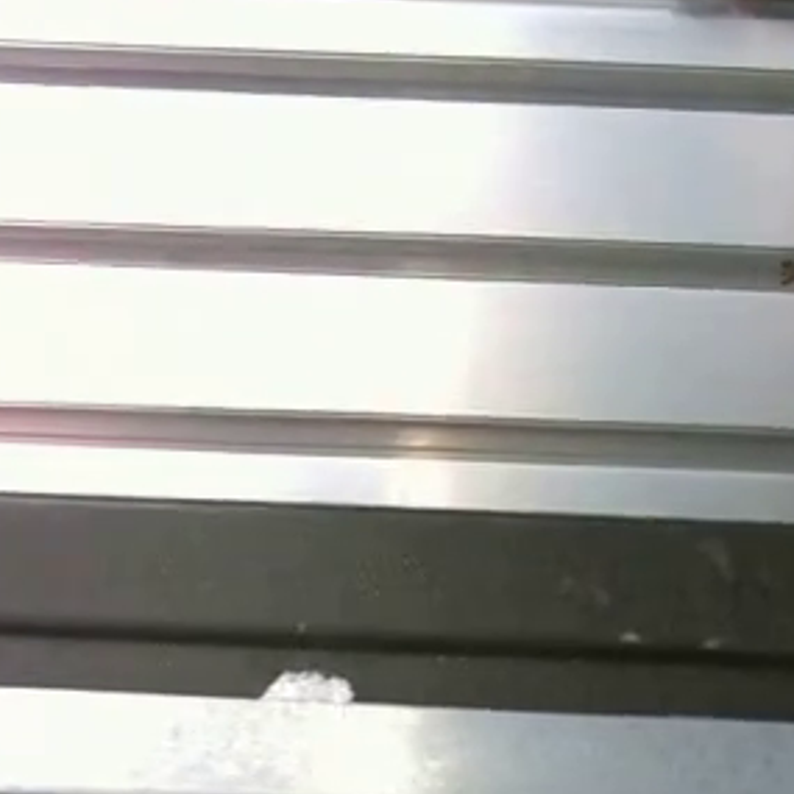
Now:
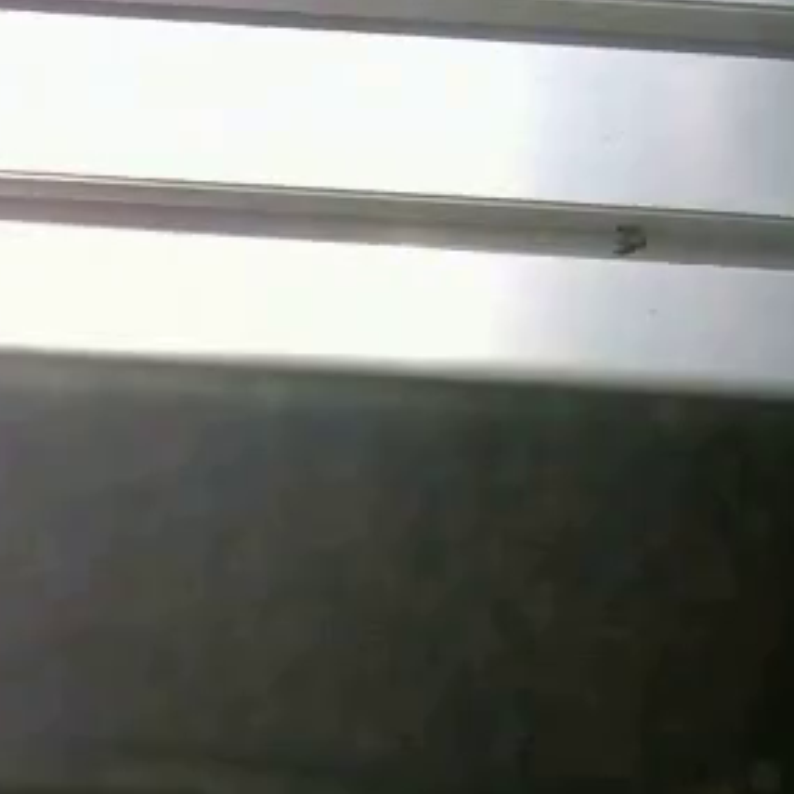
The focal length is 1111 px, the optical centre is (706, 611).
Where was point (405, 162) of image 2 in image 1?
[609, 214]
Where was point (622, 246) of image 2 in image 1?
[784, 278]
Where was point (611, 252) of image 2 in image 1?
[777, 283]
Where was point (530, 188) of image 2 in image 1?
[713, 233]
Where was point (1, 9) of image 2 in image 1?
[268, 92]
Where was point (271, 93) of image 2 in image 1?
[495, 157]
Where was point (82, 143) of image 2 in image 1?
[341, 203]
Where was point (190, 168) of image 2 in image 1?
[432, 222]
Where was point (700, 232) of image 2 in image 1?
out of view
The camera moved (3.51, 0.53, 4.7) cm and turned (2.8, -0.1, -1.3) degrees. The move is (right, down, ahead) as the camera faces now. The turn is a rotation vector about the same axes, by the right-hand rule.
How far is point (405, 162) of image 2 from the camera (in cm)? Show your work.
Same point in image 1: (609, 214)
Lens distortion: small
With the camera's turn undone = (609, 214) rotated by (-2.8, 0.1, 1.3) degrees = (621, 272)
Shift in x = 621 − 405 = 216 px
Pixels from centre = 621 − 706 = -85 px
Depth = (focal length × move right − pixels from centre × move ahead) ÷ shift = (1111 × 3.51 − (-85) × 4.7) ÷ 216 = (3899.61 − (-399.5)) ÷ 216 = 4299.11 ÷ 216 = 19.9 cm
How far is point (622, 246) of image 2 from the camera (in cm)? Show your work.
Same point in image 1: (784, 278)
Lens distortion: small
With the camera's turn undone = (784, 278) rotated by (-2.8, 0.1, 1.3) degrees = (792, 338)
Shift in x = 792 − 622 = 170 px
Pixels from centre = 792 − 706 = 86 px
Depth = (focal length × move right − pixels from centre × move ahead) ÷ shift = (1111 × 3.51 − 86 × 4.7) ÷ 170 = (3899.61 − 404.2) ÷ 170 = 3495.41 ÷ 170 = 20.6 cm
